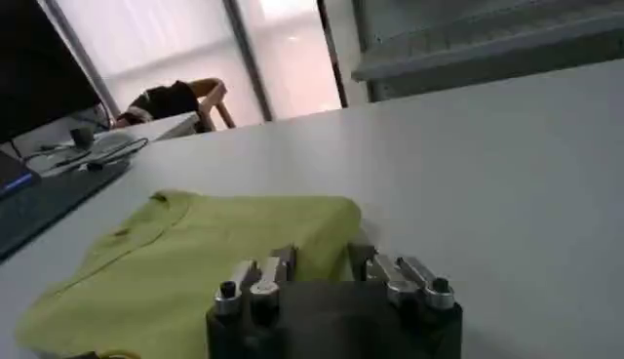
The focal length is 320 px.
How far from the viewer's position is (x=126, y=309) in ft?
0.755

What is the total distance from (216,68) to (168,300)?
1903mm

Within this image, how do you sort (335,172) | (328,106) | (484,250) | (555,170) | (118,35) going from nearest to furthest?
(484,250) → (555,170) → (335,172) → (328,106) → (118,35)

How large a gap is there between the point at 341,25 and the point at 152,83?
140.8cm

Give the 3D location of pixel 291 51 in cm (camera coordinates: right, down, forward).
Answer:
(-13.0, -70.1, 168.2)

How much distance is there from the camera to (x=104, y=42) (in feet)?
6.650

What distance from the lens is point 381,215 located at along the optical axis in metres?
0.280

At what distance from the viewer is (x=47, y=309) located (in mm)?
250

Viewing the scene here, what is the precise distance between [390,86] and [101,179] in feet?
3.698

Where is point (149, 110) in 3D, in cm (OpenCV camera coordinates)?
(-89.5, -40.4, 173.0)

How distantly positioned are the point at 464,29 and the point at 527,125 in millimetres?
929

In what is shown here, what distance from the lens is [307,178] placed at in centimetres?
37.8

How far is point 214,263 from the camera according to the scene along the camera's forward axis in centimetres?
24.8

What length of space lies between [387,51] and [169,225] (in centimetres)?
104.8

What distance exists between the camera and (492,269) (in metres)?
0.199

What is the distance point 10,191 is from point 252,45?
4.479 feet

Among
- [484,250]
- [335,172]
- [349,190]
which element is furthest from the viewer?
[335,172]

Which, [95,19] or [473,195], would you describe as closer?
[473,195]

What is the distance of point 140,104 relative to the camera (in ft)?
5.670

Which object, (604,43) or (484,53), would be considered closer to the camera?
(484,53)

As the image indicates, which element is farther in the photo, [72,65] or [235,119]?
[235,119]

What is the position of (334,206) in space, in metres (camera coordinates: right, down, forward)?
(0.015, 0.016, 0.261)

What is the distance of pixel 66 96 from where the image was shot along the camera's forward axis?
936mm
